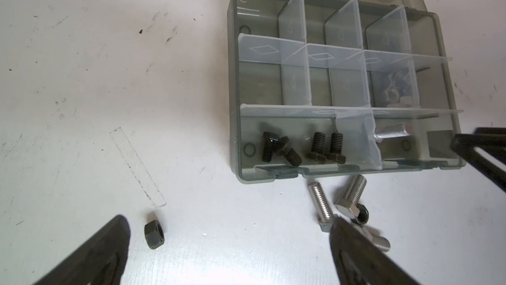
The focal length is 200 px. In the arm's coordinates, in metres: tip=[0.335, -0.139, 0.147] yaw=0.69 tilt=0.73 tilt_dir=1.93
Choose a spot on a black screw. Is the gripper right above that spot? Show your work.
Black screw: pixel (270, 137)
Where the gripper would land: (195, 189)
Gap right in the image ≈ 0.081 m
Gap up in the image ≈ 0.052 m
Image right, in the arm's axes = (cos(yaw), sin(yaw)) = (cos(0.69), sin(0.69)) = (0.771, 0.637)
Image up, in the arm's axes = (-sin(yaw), cos(yaw)) = (-0.637, 0.771)
Move = gap right · image right + gap up · image up = 0.081 · (0.771, 0.637) + 0.052 · (-0.637, 0.771) = (0.029, 0.092) m
Goal = tip + move = (0.335, -0.139) + (0.029, 0.092) = (0.364, -0.047) m
Distance to move = √(0.029² + 0.092²) = 0.096 m
Lined up (within 0.02 m)? 0.096 ≥ 0.02, so no
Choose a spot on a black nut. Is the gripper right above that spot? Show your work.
Black nut: pixel (152, 229)
Where the gripper would land: (195, 189)
Gap right in the image ≈ -0.042 m
Gap up in the image ≈ -0.030 m
Image right, in the arm's axes = (cos(yaw), sin(yaw)) = (cos(0.69), sin(0.69)) = (0.771, 0.637)
Image up, in the arm's axes = (-sin(yaw), cos(yaw)) = (-0.637, 0.771)
Move = gap right · image right + gap up · image up = -0.042 · (0.771, 0.637) + (-0.030) · (-0.637, 0.771) = (-0.013, -0.050) m
Goal = tip + move = (0.335, -0.139) + (-0.013, -0.050) = (0.322, -0.189) m
Distance to move = √((-0.013)² + (-0.050)²) = 0.052 m
Lined up (within 0.02 m)? 0.052 ≥ 0.02, so no
